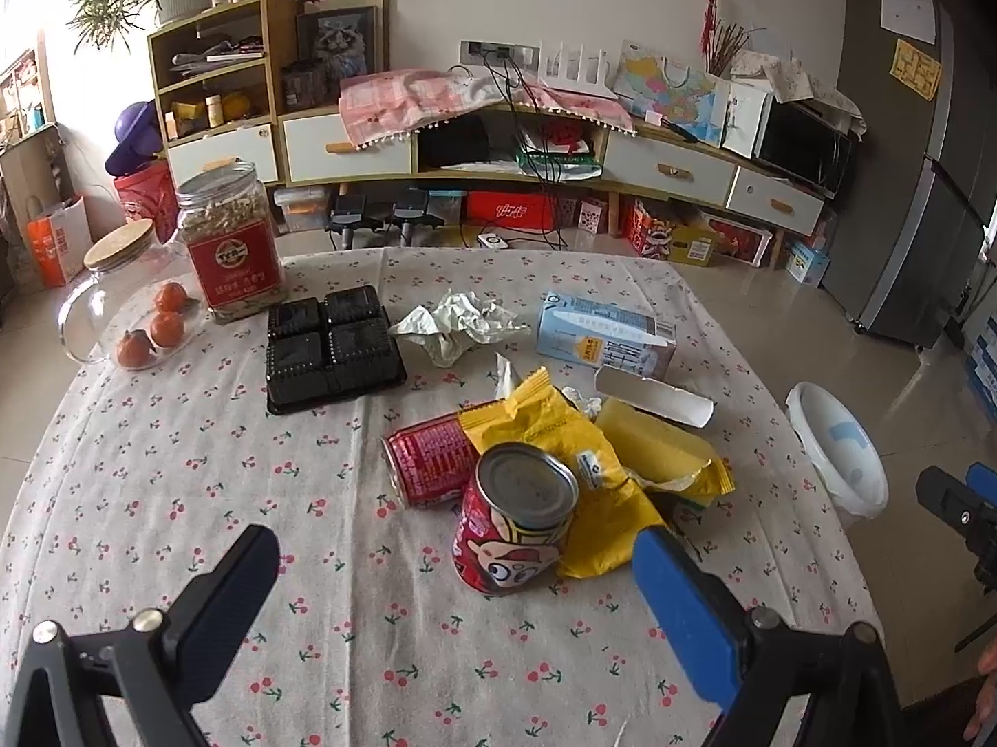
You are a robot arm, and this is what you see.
A grasp on the red can @ x=523, y=494 requires a jaw opening of about 2 inches.
Of the two, the white tissue @ x=462, y=324 and the red can @ x=523, y=494, the one nearest the camera is the red can.
